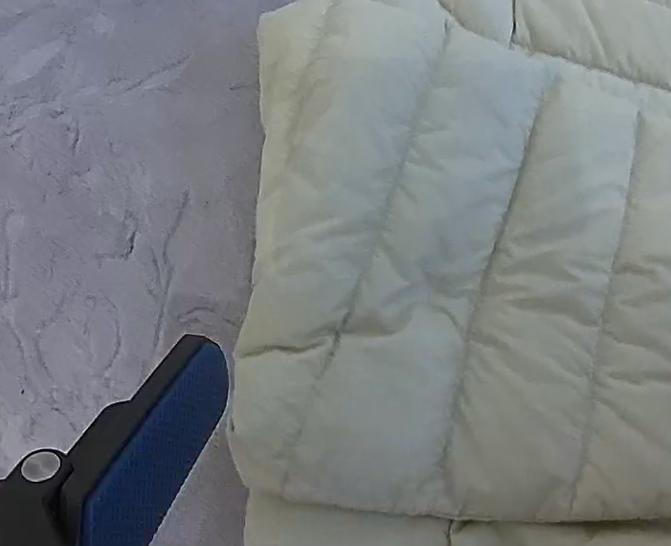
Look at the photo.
the spot at (522, 272) distance from lens	0.181 m
the spot at (331, 379) ↔ the spot at (36, 243) distance	0.117 m
nearest pick (the spot at (36, 243), the spot at (331, 379))	the spot at (331, 379)
the spot at (503, 277) distance from viewpoint	0.181 m
the spot at (234, 162) camera range	0.211 m
